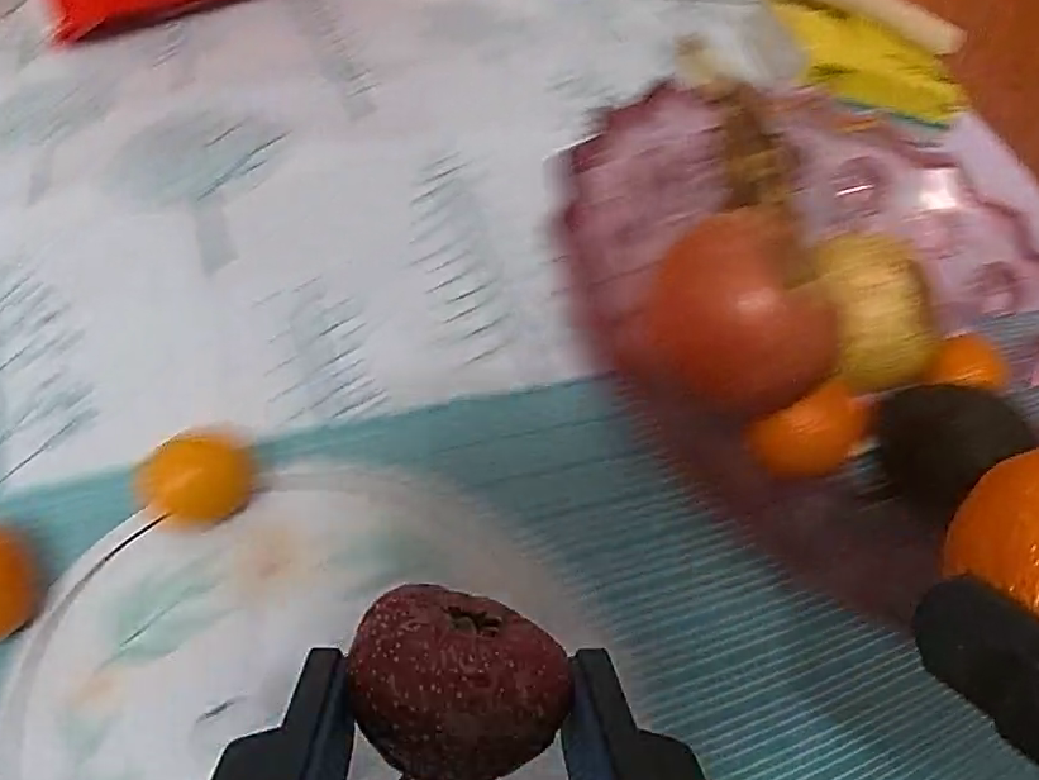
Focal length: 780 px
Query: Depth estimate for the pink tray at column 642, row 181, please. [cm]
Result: It's about 28.9 cm away.
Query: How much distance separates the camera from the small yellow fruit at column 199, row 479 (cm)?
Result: Somewhere near 23.1 cm.
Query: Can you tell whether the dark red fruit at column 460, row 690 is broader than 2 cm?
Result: yes
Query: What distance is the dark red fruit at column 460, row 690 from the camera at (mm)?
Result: The camera is 102 mm from the dark red fruit at column 460, row 690.
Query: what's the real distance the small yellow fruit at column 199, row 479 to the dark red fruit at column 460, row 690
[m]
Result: 0.154 m or so.
